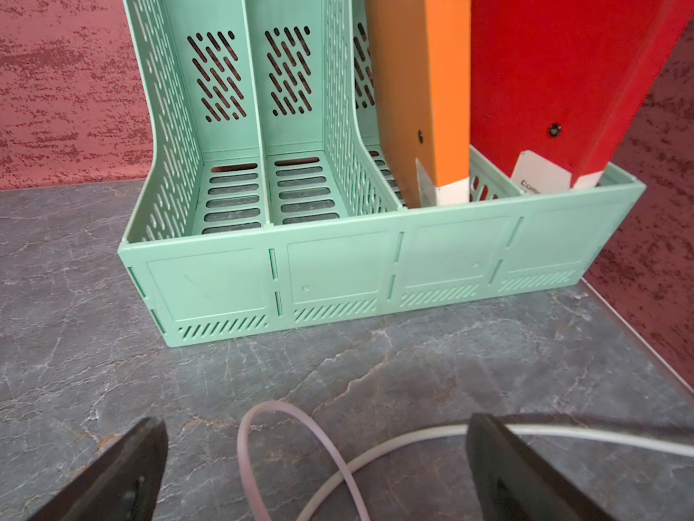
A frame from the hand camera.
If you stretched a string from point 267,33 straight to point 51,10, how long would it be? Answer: They're about 21.9 cm apart.
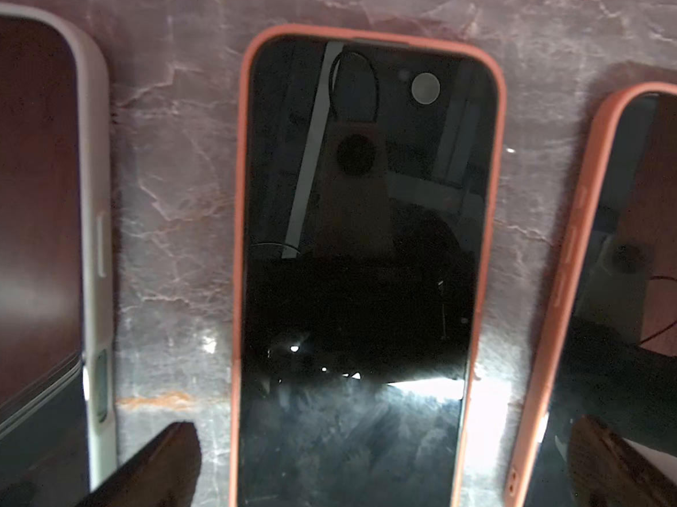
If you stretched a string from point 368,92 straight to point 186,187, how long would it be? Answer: They're about 6.2 cm apart.
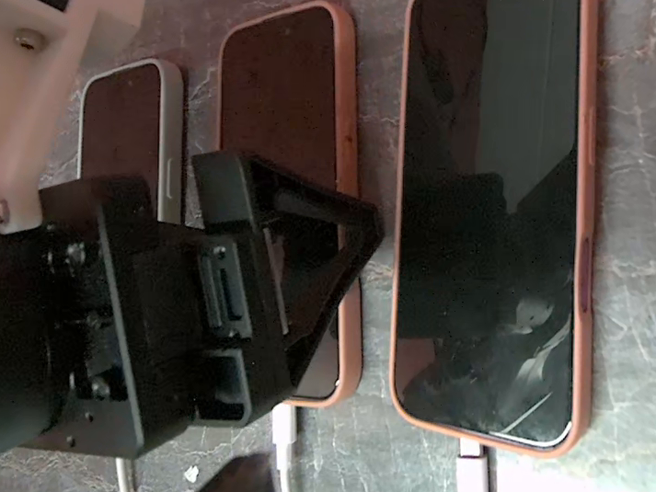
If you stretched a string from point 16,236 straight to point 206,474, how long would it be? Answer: They're about 15.5 cm apart.
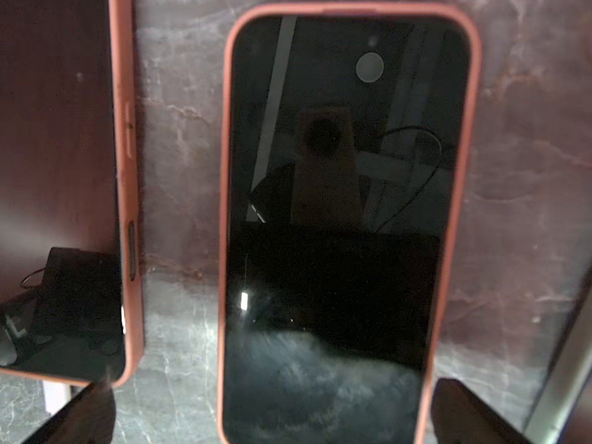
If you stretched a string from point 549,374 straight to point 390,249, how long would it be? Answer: They're about 7.1 cm apart.
